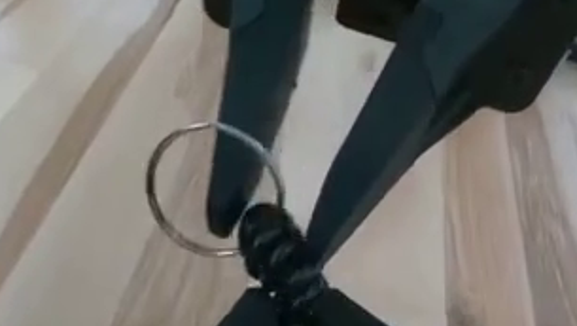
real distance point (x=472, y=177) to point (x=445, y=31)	9.7 inches.
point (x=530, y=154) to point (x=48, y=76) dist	11.1 inches.
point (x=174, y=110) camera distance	12.7 inches.
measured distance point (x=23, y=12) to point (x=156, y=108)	4.2 inches.
